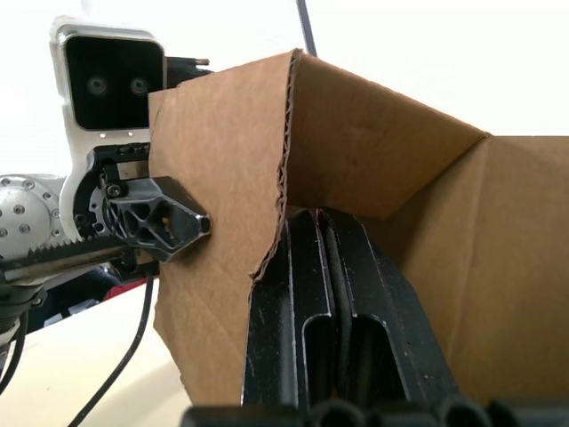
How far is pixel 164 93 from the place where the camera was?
0.121 metres

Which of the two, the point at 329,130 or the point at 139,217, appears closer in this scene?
the point at 329,130

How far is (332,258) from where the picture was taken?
0.070 m

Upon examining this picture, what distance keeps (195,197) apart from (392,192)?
0.057 metres

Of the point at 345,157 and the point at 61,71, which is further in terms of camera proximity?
the point at 61,71

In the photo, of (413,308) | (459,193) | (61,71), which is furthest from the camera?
(61,71)

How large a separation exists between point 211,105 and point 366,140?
0.039 m

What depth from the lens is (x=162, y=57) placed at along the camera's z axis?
15.5cm

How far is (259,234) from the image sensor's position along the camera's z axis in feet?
0.231

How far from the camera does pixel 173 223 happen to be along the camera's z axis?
0.102 metres

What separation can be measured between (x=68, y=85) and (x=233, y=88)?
0.106 metres

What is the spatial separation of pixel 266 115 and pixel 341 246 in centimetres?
3.0

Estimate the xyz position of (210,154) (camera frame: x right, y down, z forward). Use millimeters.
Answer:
(-19, -15, 89)

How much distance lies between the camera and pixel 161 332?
0.142 meters

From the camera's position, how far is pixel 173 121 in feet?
0.371

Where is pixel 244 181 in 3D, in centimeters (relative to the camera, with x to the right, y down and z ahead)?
(-0.9, -0.6, 7.4)

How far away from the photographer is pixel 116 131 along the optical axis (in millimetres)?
159

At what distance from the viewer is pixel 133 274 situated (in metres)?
0.145

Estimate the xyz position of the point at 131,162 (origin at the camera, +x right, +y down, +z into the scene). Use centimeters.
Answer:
(-6.7, -2.1, 15.0)

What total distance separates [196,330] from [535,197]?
0.096 metres

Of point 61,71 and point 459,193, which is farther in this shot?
point 61,71

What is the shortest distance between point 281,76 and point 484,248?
2.50 inches

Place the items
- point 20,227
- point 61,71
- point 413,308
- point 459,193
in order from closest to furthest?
point 413,308 < point 459,193 < point 61,71 < point 20,227
